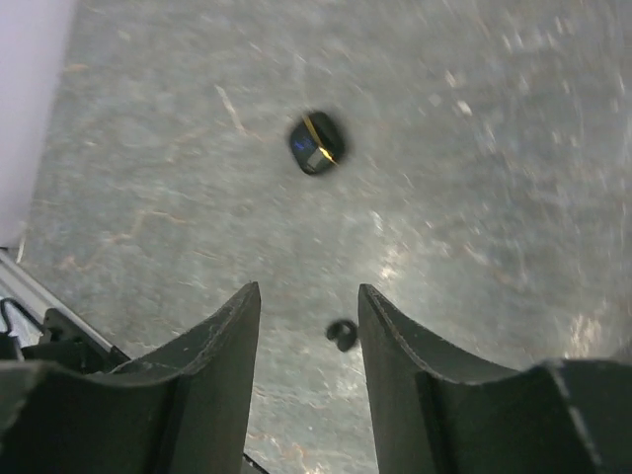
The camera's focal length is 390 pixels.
Can you tell how far the spot at pixel (430, 307) is from the camera? Answer in m. Format: JSON Answer: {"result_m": 0.287}
Given the spot at pixel (78, 252) and the spot at pixel (202, 200), return the one closer to the camera. Format: JSON Answer: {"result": "spot at pixel (202, 200)"}
what depth is the spot at pixel (138, 88) at
Answer in m. Format: JSON Answer: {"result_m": 0.478}
